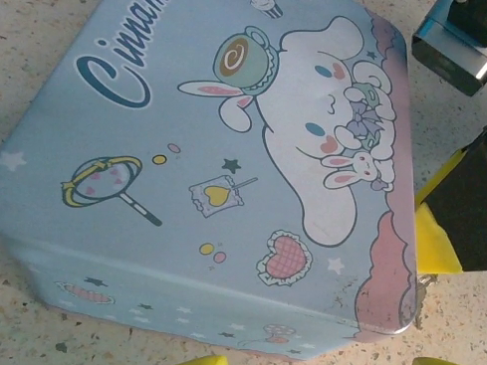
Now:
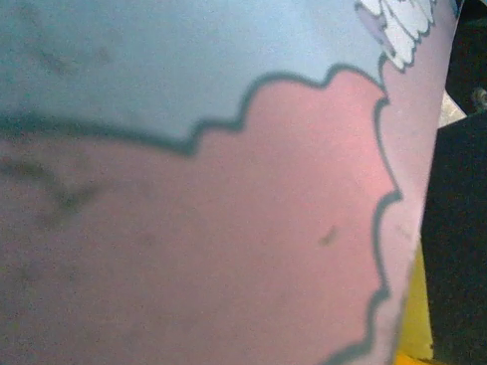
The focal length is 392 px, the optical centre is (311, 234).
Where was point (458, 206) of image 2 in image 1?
moved
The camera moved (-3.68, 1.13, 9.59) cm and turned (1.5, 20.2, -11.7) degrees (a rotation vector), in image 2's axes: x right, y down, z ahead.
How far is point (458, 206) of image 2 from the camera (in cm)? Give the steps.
Match in image 1: it moved, so can't triangulate
Estimated depth: about 7.9 cm
